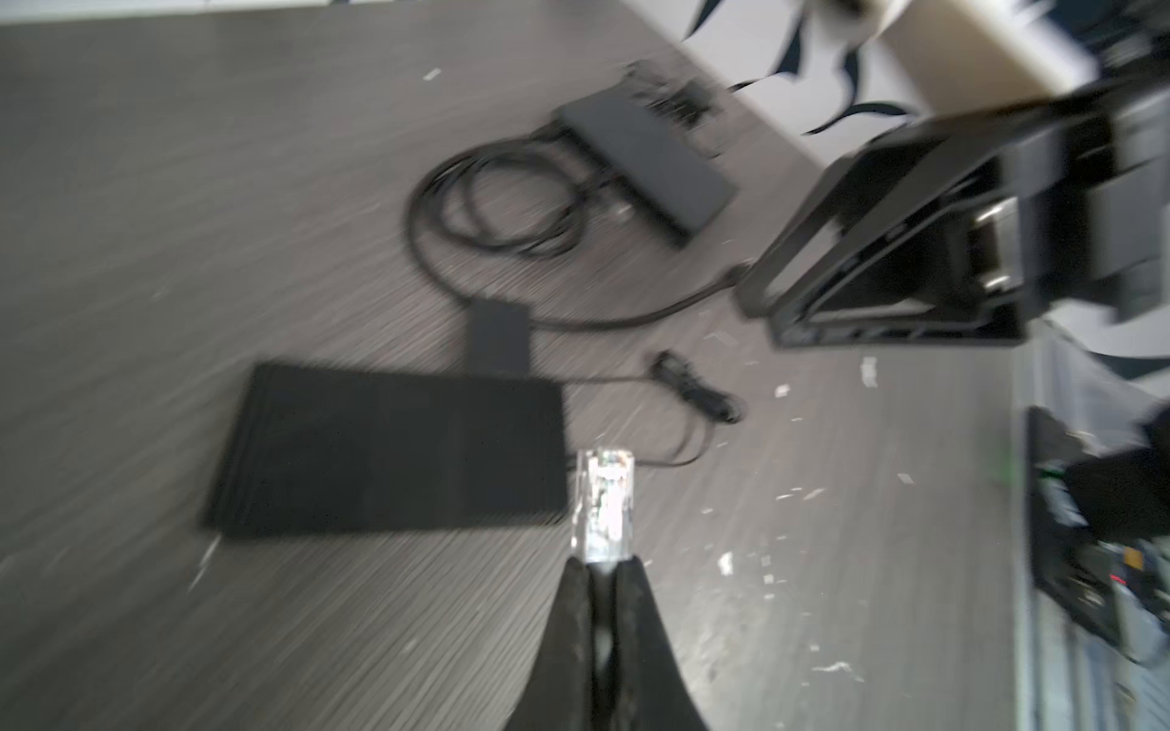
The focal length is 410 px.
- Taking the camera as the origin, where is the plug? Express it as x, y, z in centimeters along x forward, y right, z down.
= 8.8, 0.1, 3.1
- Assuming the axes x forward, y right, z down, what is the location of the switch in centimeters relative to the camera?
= 17.9, -9.0, 4.1
